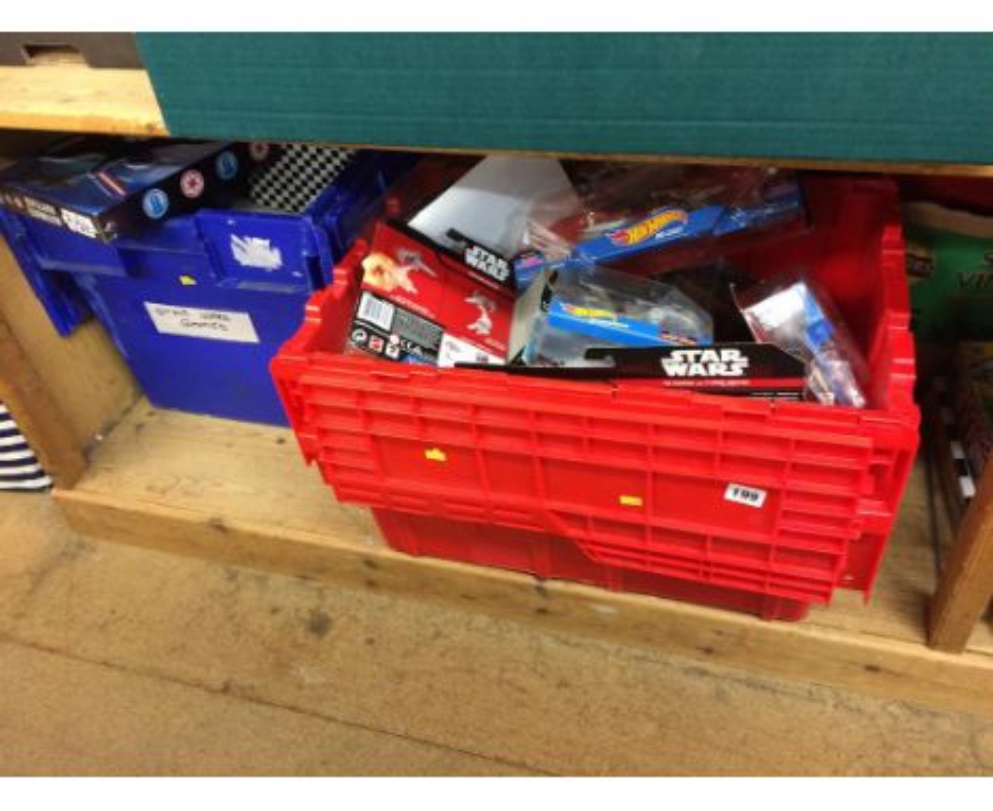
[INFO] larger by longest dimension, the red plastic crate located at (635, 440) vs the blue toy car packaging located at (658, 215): the red plastic crate
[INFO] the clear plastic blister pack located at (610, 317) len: 0.2 m
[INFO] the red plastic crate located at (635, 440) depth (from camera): 1.2 m
